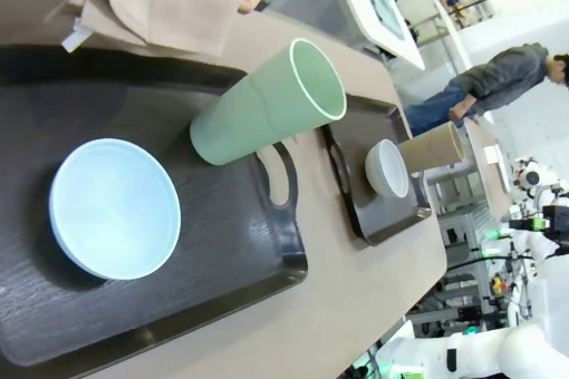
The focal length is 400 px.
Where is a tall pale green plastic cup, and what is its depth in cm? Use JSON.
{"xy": [291, 95], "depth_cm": 33.6}
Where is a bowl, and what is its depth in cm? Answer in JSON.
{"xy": [115, 214], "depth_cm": 31.6}
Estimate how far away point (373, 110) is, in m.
0.874
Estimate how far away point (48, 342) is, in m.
0.294
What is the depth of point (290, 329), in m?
0.583
